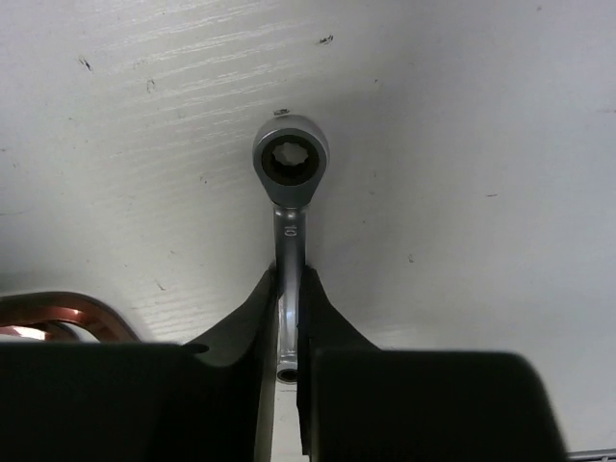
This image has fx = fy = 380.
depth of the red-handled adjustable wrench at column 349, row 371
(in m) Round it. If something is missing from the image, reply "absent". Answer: absent
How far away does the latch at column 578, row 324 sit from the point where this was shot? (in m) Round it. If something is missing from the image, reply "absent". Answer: absent
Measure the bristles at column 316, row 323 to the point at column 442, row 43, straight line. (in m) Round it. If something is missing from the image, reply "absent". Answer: absent
